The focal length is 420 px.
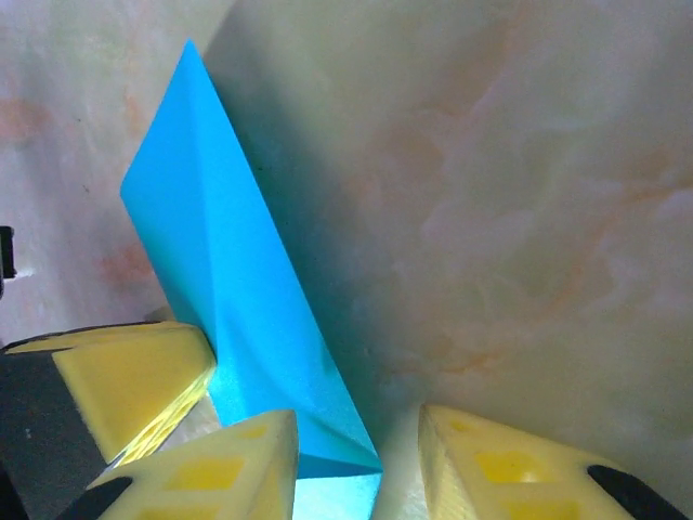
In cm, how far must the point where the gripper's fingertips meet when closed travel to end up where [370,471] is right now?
2.5

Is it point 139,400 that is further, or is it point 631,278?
point 139,400

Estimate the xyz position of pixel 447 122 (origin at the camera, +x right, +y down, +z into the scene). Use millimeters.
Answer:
(16, -23, 71)

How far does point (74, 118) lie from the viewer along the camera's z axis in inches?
6.66

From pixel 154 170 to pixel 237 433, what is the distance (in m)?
0.09

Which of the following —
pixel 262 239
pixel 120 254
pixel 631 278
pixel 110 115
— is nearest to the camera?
pixel 631 278

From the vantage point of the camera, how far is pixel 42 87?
0.594 feet

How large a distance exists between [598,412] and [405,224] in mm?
46

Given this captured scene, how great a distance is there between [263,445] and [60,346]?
0.10 meters

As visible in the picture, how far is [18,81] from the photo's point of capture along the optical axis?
197 mm

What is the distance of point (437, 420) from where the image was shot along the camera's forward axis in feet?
0.26

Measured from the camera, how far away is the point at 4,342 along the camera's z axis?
48.6cm

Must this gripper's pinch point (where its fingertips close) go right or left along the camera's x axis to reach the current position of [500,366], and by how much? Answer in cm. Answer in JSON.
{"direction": "right", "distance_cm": 2.6}

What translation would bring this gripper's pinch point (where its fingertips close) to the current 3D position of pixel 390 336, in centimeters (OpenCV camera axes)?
(0.7, -2.0, 0.1)

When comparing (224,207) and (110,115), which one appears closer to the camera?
(224,207)

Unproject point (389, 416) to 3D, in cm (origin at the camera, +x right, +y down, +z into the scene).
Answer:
(1.0, 3.8, 10.1)

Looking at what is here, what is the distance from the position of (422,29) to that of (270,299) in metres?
0.07

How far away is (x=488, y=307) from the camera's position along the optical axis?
0.249 ft

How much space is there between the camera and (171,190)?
0.12 m

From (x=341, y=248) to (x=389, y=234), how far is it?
0.046 feet

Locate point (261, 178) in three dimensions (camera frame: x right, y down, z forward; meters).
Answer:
(-0.022, -0.021, 0.105)

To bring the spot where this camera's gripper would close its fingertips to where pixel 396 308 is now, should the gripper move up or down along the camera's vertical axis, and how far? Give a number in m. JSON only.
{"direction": "up", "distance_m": 0.026}

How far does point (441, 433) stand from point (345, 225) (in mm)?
46

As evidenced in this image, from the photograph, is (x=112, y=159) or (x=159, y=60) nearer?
(x=159, y=60)

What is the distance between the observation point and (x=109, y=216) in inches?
6.89

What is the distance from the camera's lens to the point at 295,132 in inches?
3.69

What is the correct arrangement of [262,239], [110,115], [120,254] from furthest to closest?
1. [120,254]
2. [110,115]
3. [262,239]
